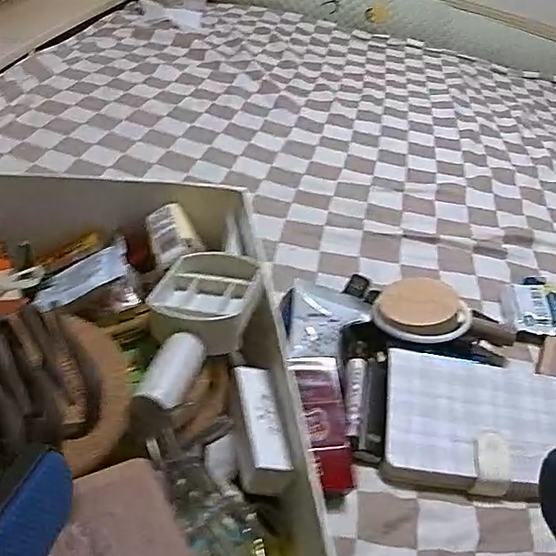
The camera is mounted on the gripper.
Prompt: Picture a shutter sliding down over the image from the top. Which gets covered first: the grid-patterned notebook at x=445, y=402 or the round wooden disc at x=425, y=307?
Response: The round wooden disc

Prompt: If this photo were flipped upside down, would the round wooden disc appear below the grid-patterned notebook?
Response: Yes

